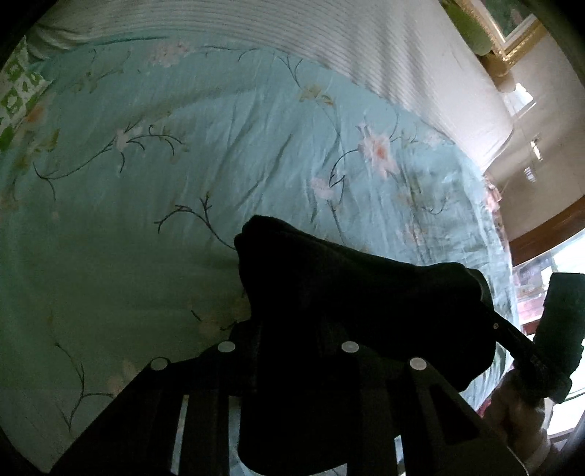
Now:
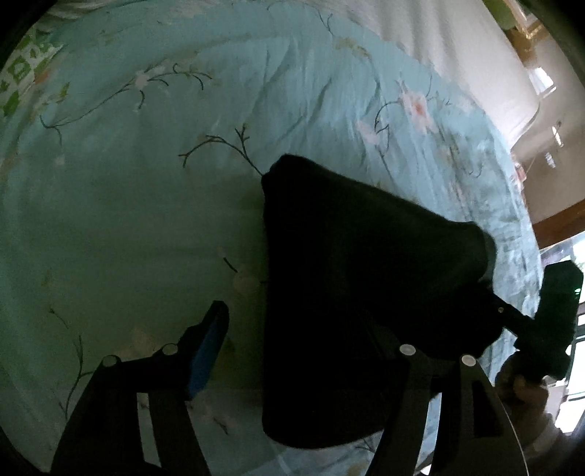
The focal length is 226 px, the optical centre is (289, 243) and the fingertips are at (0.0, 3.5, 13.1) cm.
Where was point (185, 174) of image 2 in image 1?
[159, 240]
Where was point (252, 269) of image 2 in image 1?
[213, 318]
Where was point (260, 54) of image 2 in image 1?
[227, 112]
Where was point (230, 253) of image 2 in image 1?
[196, 306]
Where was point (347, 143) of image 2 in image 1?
[300, 202]
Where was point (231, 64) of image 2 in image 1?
[200, 126]
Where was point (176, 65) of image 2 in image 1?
[151, 127]
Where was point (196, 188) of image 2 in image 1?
[167, 252]
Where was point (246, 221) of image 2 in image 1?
[208, 280]
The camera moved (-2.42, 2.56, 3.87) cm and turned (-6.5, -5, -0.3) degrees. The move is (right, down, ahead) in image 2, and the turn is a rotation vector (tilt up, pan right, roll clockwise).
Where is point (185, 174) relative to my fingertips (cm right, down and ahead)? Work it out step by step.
Same point in image 1: (159, 240)
Lens distortion: too large to triangulate
Depth ~ 14.7 cm
Right of the camera ~ -7.6 cm
Down from the camera ~ -5.0 cm
From the fingertips = (right, down, depth) - fingertips = (-7.6, -5.0, 14.7) - (0.0, 3.5, 13.1) = (-7.6, -8.5, 1.6) cm
Would the fingertips close on that exact spot? no
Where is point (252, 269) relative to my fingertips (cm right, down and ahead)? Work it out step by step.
Same point in image 1: (213, 318)
Lens distortion: too large to triangulate
Depth ~ 14.9 cm
Right of the camera = (x - centre x) * depth / focal length = (252 - 289) * 14.9 / 226 = -2.4 cm
Down from the camera = (y - centre y) * depth / focal length = (269 - 243) * 14.9 / 226 = 1.7 cm
From the fingertips = (right, down, depth) - fingertips = (-2.4, 1.7, 14.9) - (0.0, 3.5, 13.1) = (-2.4, -1.8, 1.8) cm
Would the fingertips close on that exact spot? no
